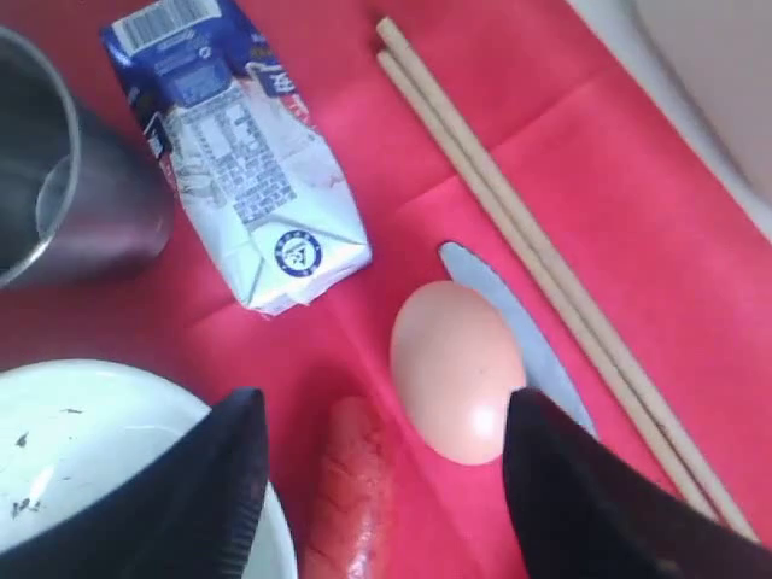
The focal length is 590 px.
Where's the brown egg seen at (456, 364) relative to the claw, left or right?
Right, I think.
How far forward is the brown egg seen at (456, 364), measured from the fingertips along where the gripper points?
Roughly 5.7 cm ahead of the tips.
